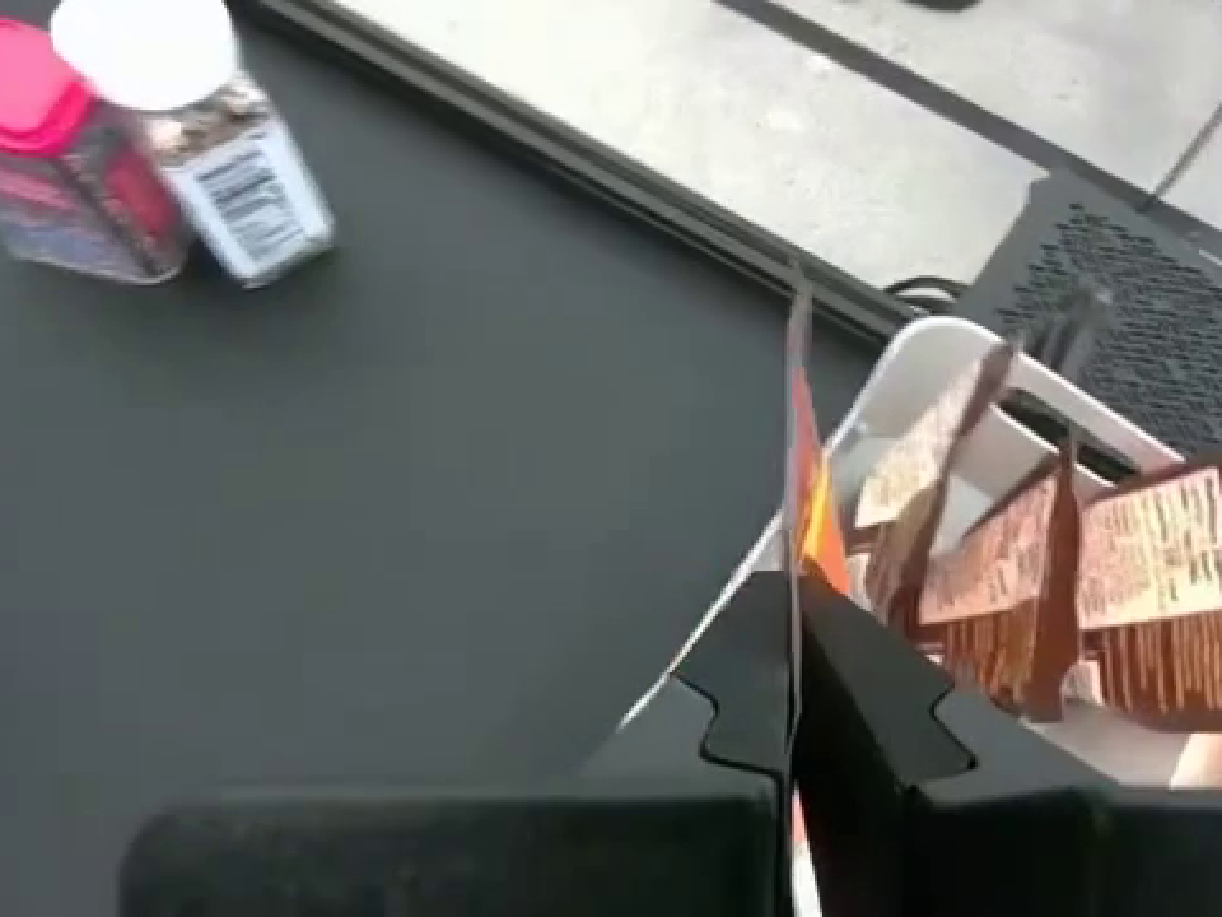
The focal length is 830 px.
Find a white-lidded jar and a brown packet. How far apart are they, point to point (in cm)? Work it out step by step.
White-lidded jar: at (154, 49), depth ≈ 25.5 cm
Brown packet: at (1195, 663), depth ≈ 23.7 cm
Difference across the image ≈ 36.5 cm
Depth difference = 25.5 - 23.7 = 1.8 cm
Distance = √(difference across the image² + depth difference²) = √(36.5² + 1.8²) = 36.5 cm
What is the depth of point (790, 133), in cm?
153.2
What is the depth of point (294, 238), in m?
0.331
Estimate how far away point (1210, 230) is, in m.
1.601
